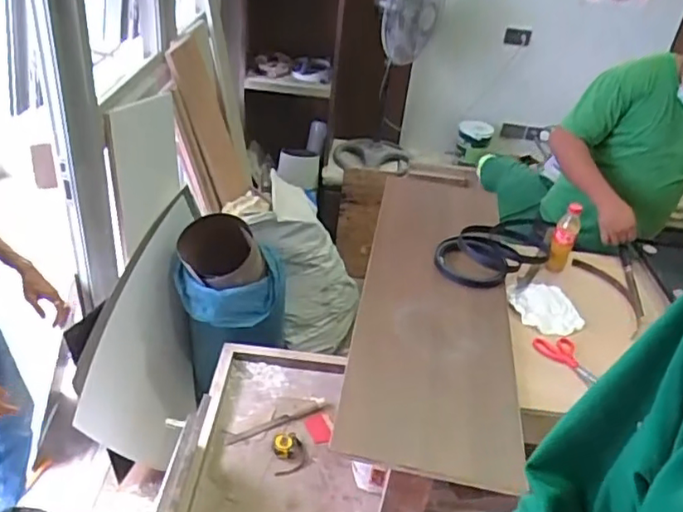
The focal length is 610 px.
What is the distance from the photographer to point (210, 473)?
5.317 feet

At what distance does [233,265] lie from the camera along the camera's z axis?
205.6cm

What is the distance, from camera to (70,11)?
114.9 centimetres

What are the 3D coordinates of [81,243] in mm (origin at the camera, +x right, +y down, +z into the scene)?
(-714, -35, 1657)

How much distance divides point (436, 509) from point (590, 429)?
4.302ft

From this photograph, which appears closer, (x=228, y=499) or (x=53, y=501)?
(x=228, y=499)

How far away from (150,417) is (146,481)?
0.203 meters

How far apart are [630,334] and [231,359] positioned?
1.157 meters

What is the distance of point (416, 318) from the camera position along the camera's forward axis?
1.415 m

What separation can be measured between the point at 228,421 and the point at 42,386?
84.9 cm

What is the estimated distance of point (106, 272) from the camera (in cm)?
178.3

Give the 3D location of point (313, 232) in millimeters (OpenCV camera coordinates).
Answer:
(-111, -93, 2412)

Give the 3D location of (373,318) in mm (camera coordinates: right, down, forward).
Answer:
(77, 151, 1475)

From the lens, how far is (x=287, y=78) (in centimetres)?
284.9

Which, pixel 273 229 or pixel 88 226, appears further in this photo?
pixel 273 229

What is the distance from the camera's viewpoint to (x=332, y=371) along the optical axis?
1.984 meters

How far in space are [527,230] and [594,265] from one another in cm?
20.0

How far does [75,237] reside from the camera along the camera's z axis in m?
1.684

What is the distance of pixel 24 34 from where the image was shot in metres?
1.276

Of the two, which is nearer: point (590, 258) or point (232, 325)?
point (590, 258)

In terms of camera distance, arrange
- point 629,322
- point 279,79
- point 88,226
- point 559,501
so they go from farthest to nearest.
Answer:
1. point 279,79
2. point 88,226
3. point 629,322
4. point 559,501

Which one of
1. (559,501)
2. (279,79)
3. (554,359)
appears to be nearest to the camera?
(559,501)

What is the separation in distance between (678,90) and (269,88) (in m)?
1.572
